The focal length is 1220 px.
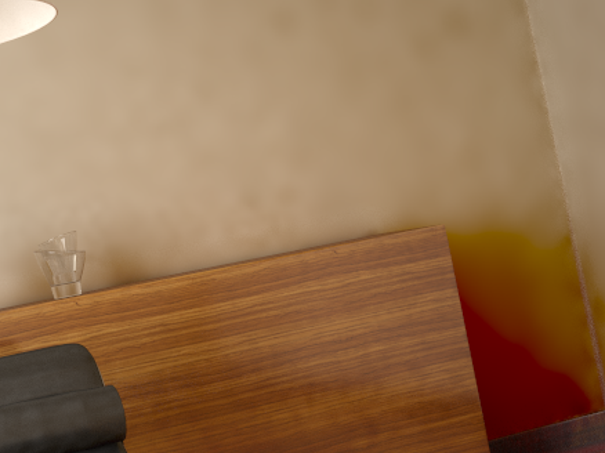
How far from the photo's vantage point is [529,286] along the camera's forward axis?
4.61 m

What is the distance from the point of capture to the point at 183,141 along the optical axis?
4.10m

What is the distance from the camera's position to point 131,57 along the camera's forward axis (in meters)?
4.05

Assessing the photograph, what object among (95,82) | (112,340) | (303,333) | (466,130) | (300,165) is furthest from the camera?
(466,130)

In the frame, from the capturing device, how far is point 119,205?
3997 millimetres

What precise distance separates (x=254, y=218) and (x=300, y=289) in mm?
509

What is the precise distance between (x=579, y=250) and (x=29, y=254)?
207 centimetres

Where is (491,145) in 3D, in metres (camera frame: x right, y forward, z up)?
(0.69, 4.59, 0.30)

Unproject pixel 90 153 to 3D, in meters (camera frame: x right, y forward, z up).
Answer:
(-0.70, 3.97, 0.24)

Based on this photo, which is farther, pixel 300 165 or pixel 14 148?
pixel 300 165

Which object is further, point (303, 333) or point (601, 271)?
point (601, 271)

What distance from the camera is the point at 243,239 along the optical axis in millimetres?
4167

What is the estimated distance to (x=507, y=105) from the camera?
15.2 ft

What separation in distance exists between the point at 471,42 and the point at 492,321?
1.03m

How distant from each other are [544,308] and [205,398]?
1571mm

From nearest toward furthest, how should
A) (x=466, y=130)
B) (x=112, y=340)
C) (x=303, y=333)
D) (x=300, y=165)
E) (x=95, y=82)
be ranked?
(x=112, y=340) → (x=303, y=333) → (x=95, y=82) → (x=300, y=165) → (x=466, y=130)

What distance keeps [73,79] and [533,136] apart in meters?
1.76

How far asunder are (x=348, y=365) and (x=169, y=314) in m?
0.60

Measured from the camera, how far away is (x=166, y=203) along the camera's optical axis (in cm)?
406

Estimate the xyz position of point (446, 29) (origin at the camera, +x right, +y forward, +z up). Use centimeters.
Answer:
(52, 456, 72)

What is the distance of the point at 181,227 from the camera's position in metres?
4.08

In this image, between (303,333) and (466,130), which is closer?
(303,333)

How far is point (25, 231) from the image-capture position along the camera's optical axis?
3.86m
